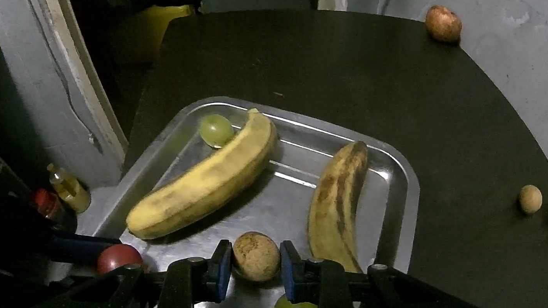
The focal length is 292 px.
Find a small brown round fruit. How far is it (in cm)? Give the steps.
Location: (256, 257)
Endpoints: (253, 231), (260, 283)
Apparent size = √((260 - 253)² + (283 - 231)²) = 52 px
Real size ≈ 2.6 cm
Depth = focal length · real size / apparent size = 292 · 2.6 / 52 = 14.6 cm
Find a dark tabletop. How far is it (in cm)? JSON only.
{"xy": [446, 144], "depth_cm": 23.8}
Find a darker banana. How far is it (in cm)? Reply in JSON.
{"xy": [337, 206], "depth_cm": 16.8}
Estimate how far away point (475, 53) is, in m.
0.335
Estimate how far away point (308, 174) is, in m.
0.221
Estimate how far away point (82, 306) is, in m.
0.060
